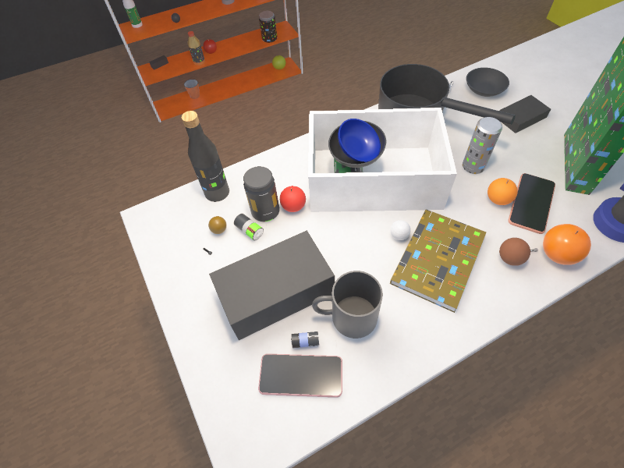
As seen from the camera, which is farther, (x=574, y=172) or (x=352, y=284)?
(x=574, y=172)

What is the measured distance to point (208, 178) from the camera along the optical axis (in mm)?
918

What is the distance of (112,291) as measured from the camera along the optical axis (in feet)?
5.935

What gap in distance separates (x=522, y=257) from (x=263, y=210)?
0.533 m

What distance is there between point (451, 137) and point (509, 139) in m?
0.144

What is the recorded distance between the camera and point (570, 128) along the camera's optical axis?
1020mm

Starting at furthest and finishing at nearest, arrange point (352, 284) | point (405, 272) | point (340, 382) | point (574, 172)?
point (574, 172)
point (405, 272)
point (352, 284)
point (340, 382)

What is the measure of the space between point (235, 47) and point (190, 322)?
6.430ft

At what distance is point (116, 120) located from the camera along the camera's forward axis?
2419 millimetres

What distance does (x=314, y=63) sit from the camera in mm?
2633

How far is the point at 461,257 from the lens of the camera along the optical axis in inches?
33.65

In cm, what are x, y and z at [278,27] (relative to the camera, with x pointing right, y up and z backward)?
(-19.2, 119.6, -243.5)

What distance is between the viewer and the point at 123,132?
7.738 feet

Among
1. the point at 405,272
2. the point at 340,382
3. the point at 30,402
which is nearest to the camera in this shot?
the point at 340,382

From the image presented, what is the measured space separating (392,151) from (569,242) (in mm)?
440

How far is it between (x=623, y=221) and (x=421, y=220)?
15.84 inches

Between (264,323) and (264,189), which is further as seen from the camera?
(264,189)

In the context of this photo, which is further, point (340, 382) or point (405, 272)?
point (405, 272)

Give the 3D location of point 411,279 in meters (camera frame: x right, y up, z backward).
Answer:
(0.197, -0.090, -0.833)

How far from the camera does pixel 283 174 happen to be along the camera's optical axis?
1.025 meters

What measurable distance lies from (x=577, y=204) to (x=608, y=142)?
15.9 cm

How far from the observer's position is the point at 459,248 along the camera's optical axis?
2.844 ft

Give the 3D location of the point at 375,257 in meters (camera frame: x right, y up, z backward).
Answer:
(0.134, -0.050, -0.885)
